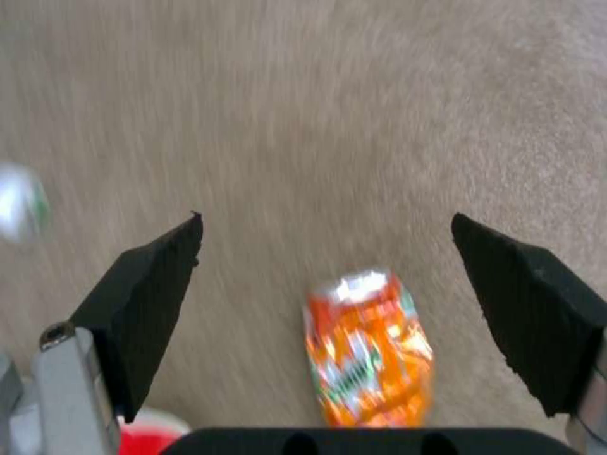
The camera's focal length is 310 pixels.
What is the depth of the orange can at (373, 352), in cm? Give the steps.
Actual span ~ 9.2 cm
Opposite edges: (310, 367), (427, 340)
Span in pixels = sqrt((427 - 310)**2 + (367 - 340)**2) = 120 px
Depth = focal length * actual span / span in pixels = 310 * 9.2 / 120 = 23.8 cm
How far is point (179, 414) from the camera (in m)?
0.201
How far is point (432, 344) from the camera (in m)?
0.239
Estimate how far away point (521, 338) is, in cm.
8.6
